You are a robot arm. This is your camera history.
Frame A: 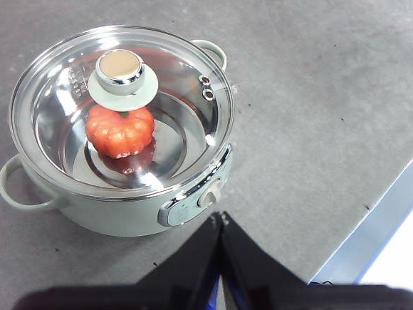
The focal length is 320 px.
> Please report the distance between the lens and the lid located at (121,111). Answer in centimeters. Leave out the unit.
33.7
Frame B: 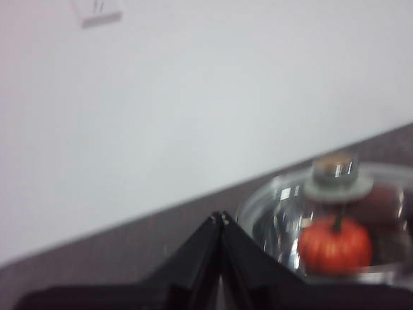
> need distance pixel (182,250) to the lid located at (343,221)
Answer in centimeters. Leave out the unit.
32.9
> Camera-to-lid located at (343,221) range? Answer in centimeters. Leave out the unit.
37.6
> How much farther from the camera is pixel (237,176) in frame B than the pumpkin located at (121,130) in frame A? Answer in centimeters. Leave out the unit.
49.2
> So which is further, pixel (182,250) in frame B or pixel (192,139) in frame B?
pixel (192,139) in frame B
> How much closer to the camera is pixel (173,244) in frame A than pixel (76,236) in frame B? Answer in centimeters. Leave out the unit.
35.7
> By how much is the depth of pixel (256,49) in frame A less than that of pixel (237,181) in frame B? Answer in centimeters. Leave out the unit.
24.8
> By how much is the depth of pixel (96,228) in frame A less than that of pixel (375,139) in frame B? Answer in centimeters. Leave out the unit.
53.0
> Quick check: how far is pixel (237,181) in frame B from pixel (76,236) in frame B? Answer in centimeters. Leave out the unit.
42.1
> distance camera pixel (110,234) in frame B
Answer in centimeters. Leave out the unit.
76.9
